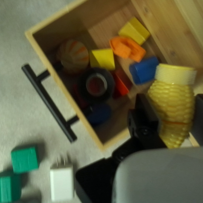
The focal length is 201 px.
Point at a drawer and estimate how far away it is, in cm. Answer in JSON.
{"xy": [60, 84], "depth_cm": 22.3}
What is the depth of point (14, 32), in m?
0.354
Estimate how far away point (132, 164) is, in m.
0.077
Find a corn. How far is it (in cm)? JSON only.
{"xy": [173, 99], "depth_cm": 14.3}
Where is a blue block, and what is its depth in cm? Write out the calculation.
Pixel: (144, 70)
Endpoints: (142, 60), (149, 81)
Span in pixels = √((149 − 142)² + (81 − 60)²) = 22 px
Real span ≈ 3.7 cm
Depth = focal length × real span ÷ span in pixels = 201 × 3.7 ÷ 22 = 33.8 cm
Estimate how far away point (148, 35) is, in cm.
34.5
